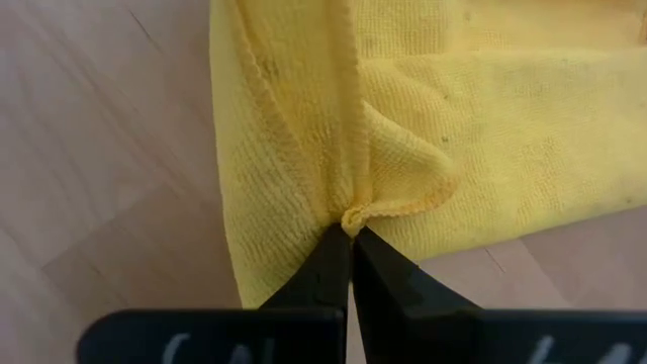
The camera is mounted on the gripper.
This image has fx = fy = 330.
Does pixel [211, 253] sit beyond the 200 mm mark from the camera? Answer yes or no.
No.
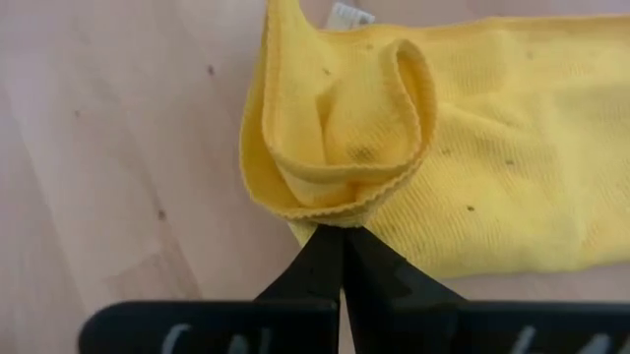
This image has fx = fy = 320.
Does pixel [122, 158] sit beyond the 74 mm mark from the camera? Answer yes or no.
Yes.
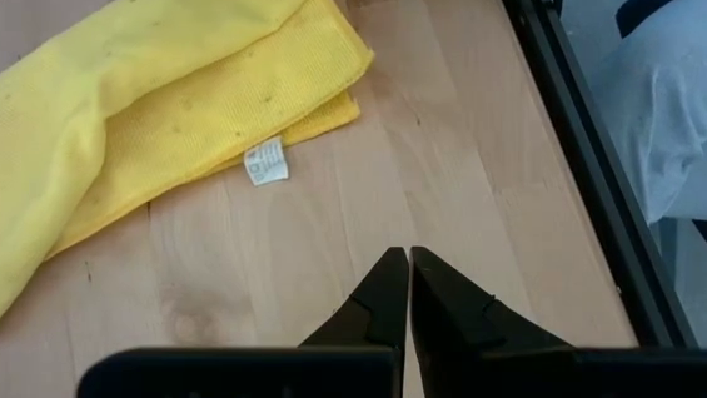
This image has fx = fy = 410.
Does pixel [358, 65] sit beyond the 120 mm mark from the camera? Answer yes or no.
Yes.
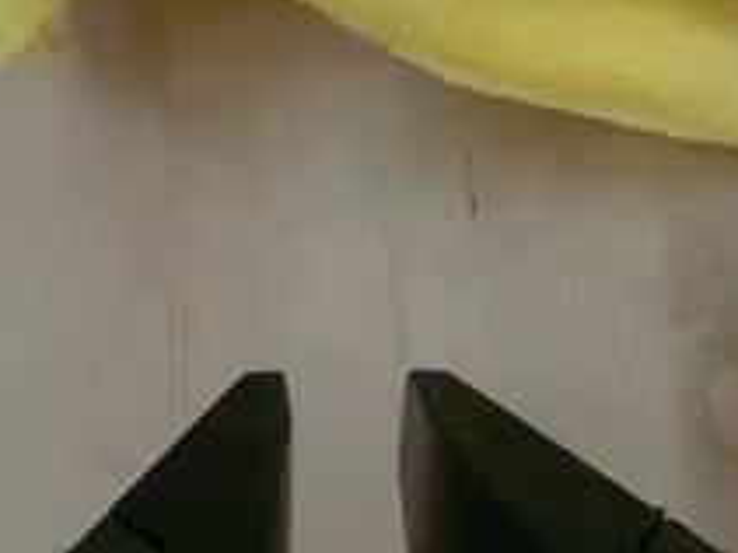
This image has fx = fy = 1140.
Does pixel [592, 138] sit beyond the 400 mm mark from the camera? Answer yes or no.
No.
